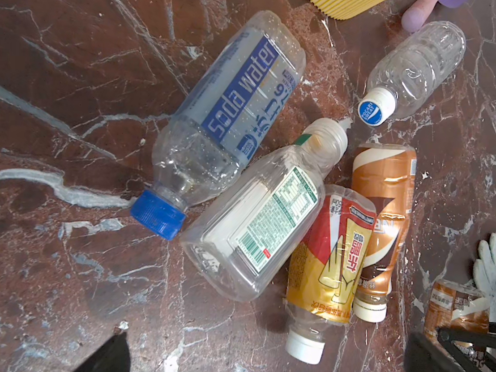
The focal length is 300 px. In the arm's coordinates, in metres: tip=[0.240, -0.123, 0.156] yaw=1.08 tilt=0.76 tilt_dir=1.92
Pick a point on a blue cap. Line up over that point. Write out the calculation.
Blue cap: pixel (153, 211)
Going straight down, the gripper lands at: (151, 269)
Gap right in the picture ~ -0.009 m
Gap up in the picture ~ 0.040 m
Picture right, in the arm's axes = (cos(yaw), sin(yaw)) = (cos(1.08), sin(1.08)) = (0.471, 0.882)
Picture up, in the arm's axes = (-sin(yaw), cos(yaw)) = (-0.882, 0.471)
Move = gap right * picture right + gap up * picture up = -0.009 * (0.471, 0.882) + 0.040 * (-0.882, 0.471) = (-0.040, 0.011) m
Target = tip + move = (0.240, -0.123) + (-0.040, 0.011) = (0.200, -0.112) m
Length of the move = sqrt((-0.040)**2 + 0.011**2) = 0.041 m
Lined up to begin with (within 0.02 m)? 0.041 >= 0.02, so no
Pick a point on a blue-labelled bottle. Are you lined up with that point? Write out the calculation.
Blue-labelled bottle: pixel (207, 144)
Going straight down, the gripper lands at: (151, 269)
Gap right in the picture ~ 0.018 m
Gap up in the picture ~ 0.078 m
Picture right, in the arm's axes = (cos(yaw), sin(yaw)) = (cos(1.08), sin(1.08)) = (0.471, 0.882)
Picture up, in the arm's axes = (-sin(yaw), cos(yaw)) = (-0.882, 0.471)
Move = gap right * picture right + gap up * picture up = 0.018 * (0.471, 0.882) + 0.078 * (-0.882, 0.471) = (-0.060, 0.053) m
Target = tip + move = (0.240, -0.123) + (-0.060, 0.053) = (0.180, -0.070) m
Length of the move = sqrt((-0.060)**2 + 0.053**2) = 0.080 m
Lined up (within 0.02 m)? 0.080 >= 0.02, so no
